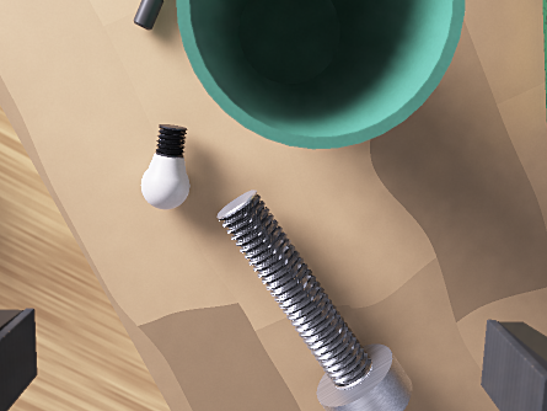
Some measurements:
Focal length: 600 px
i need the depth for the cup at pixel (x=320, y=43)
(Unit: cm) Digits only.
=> 24.6
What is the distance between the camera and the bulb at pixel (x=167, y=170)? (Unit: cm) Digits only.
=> 24.1
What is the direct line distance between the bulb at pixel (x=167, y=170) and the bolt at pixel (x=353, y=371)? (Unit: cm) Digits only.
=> 11.4
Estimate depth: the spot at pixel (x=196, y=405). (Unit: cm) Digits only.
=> 28.4
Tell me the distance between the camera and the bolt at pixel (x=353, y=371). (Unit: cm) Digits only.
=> 25.4
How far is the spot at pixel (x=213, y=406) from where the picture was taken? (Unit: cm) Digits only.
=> 28.4
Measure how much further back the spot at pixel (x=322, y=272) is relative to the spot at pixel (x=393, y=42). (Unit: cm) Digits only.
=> 9.3
